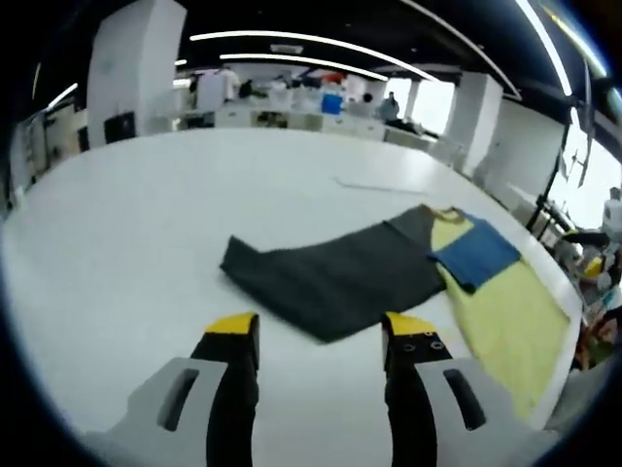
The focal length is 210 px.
Operator: Could you estimate how far pixel column 393, row 345 is from the camera?
Robot: ~75 millimetres
Operator: Could you estimate how far pixel column 213, row 207 is from the camera?
Robot: ~283 millimetres
Operator: distance from camera to pixel column 427, row 252?
Robot: ~268 millimetres
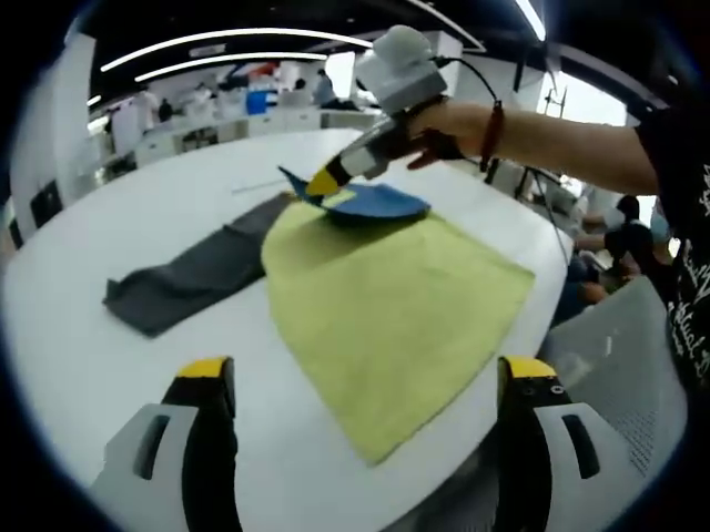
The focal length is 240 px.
Operator: Could you estimate how far pixel column 175, row 307 is from the camera?
Robot: ~201 millimetres
Operator: Could you estimate how far pixel column 480, row 120 is from the camera?
Robot: ~156 millimetres
Operator: distance from camera to pixel column 210, row 218?
Robot: ~349 millimetres
